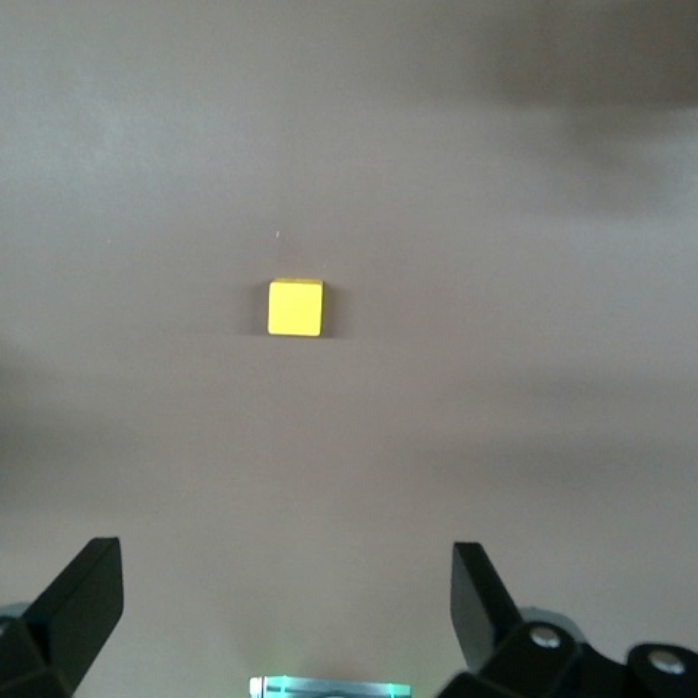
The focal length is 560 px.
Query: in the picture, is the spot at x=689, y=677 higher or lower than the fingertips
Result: Lower.
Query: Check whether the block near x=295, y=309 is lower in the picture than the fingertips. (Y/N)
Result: N.
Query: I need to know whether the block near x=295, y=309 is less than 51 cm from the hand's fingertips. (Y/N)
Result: Y.
